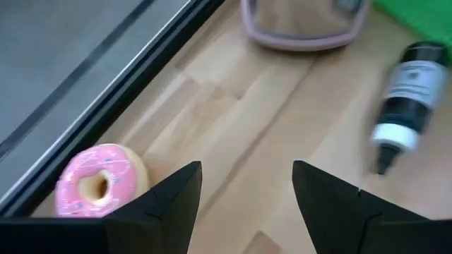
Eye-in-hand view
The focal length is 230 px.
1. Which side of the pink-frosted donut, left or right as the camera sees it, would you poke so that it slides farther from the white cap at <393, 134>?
Right
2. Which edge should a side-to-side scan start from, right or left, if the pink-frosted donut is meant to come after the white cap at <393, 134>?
Right
